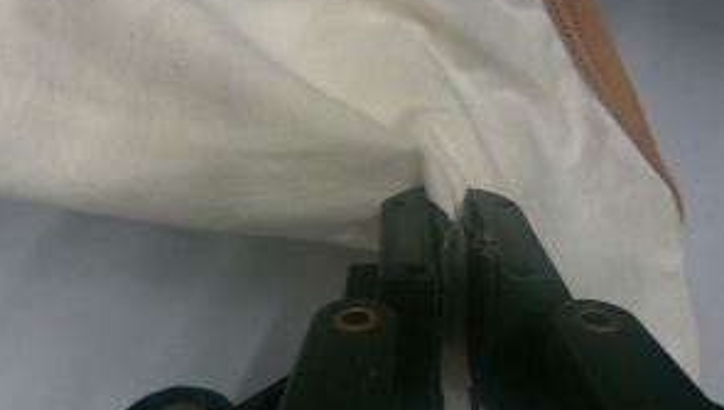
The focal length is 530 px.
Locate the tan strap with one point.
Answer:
(600, 45)

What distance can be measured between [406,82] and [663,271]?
0.087 meters

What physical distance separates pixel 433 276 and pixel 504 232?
1.8 cm

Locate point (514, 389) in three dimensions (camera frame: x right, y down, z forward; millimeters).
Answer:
(23, 28, 78)

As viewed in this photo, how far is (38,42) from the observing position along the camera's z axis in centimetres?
10.4

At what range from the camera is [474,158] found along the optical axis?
101 millimetres

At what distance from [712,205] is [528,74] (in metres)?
0.106

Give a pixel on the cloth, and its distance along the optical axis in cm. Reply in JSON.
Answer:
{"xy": [182, 82], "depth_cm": 9.9}

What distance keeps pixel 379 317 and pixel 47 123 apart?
0.070m

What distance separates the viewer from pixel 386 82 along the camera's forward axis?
10.5 cm

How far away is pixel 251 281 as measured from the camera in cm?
16.9

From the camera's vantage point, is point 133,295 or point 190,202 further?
point 133,295

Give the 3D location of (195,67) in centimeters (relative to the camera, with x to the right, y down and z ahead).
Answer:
(-3.0, -2.5, 9.9)

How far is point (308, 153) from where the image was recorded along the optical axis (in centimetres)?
9.6

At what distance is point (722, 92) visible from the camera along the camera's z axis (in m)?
0.195

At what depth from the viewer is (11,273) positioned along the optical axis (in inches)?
6.87

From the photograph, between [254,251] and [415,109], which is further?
[254,251]

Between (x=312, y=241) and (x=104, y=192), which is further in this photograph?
(x=312, y=241)

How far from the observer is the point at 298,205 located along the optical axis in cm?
9.8
